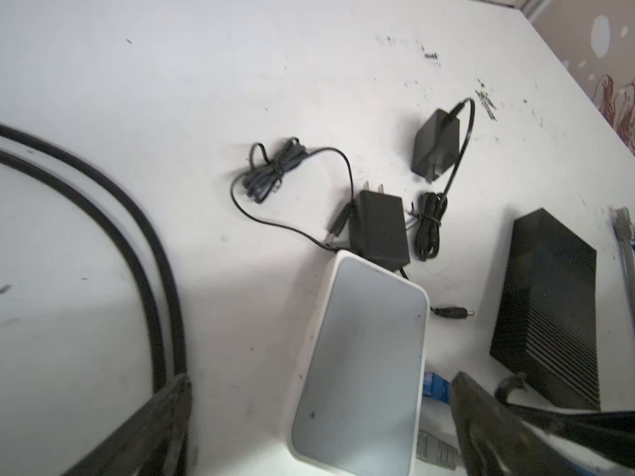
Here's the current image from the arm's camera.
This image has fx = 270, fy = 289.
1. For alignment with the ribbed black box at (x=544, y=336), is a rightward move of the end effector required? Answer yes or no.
yes
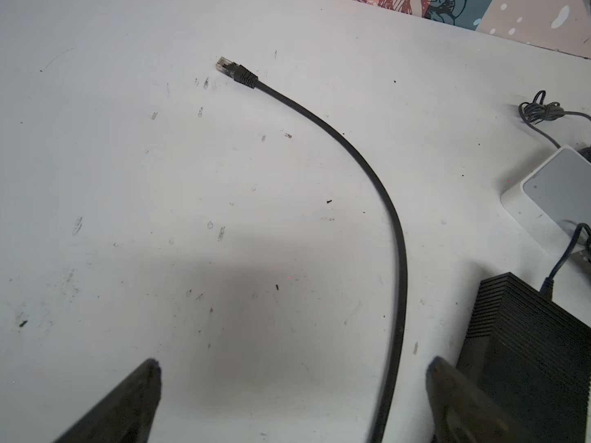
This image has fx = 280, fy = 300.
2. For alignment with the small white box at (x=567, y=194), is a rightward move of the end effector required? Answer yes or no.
yes
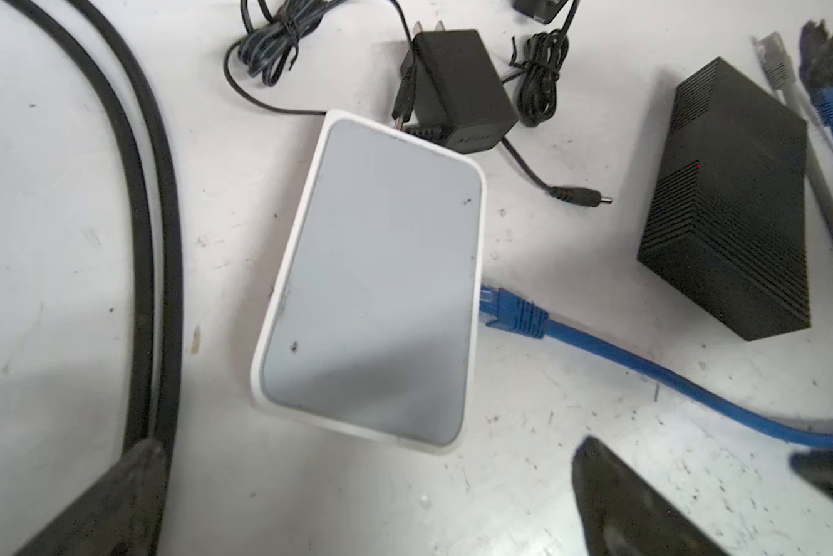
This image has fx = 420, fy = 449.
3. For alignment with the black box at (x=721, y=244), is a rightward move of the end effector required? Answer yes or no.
yes
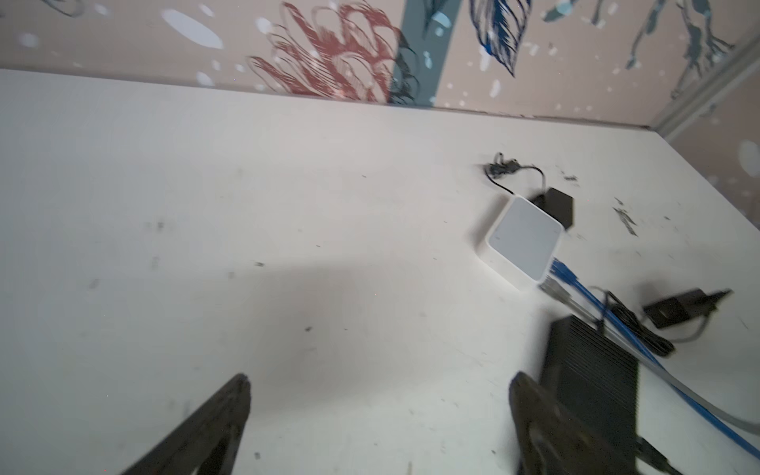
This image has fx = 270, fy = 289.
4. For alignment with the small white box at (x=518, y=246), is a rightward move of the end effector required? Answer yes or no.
yes
